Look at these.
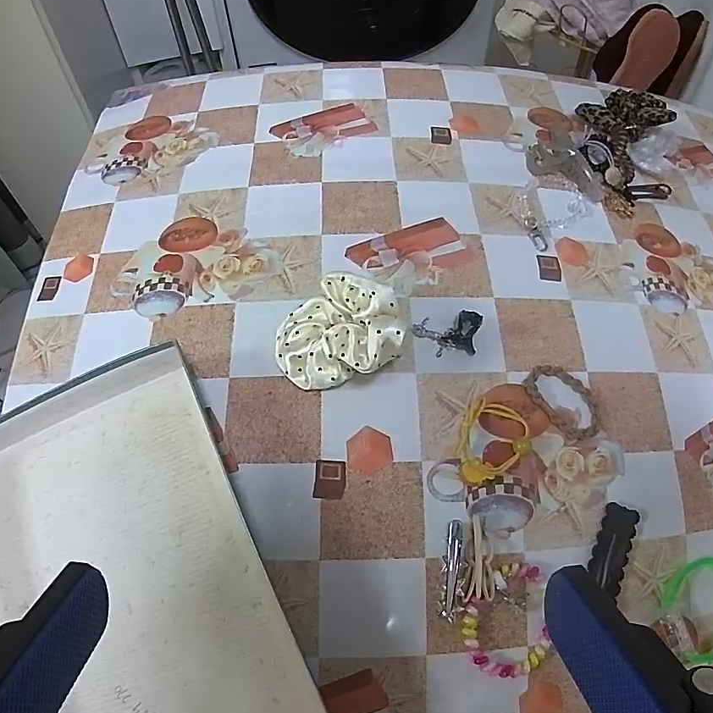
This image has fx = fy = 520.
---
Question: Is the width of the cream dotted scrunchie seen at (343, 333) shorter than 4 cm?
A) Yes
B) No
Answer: B

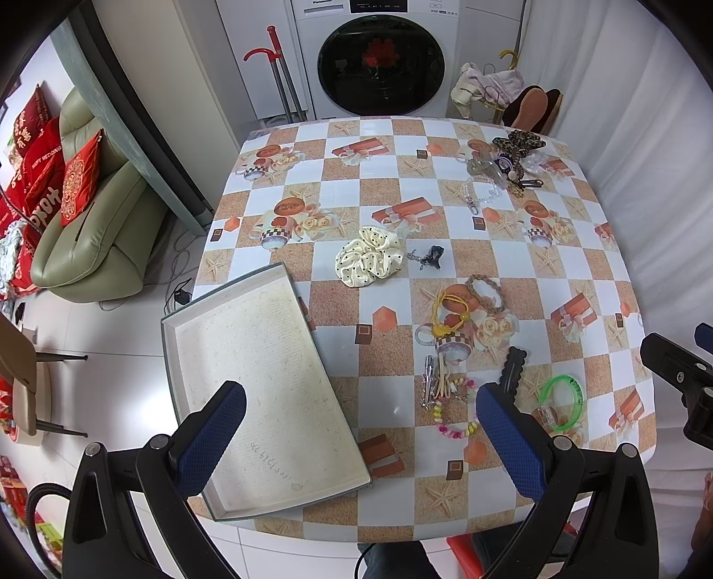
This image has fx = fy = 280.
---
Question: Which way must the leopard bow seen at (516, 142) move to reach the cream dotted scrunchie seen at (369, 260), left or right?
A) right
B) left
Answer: B

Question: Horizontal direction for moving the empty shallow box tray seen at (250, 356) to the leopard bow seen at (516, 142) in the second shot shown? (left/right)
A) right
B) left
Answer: A

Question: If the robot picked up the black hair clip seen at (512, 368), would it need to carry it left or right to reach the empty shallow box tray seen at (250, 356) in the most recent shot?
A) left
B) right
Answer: A

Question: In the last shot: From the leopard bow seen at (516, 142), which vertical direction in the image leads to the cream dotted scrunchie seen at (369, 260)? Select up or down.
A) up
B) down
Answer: B

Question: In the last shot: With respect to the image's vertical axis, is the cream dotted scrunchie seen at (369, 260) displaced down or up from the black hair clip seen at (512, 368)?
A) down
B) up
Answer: B

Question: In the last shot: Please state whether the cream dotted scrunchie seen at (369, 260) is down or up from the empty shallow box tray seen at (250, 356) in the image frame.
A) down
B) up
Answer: B

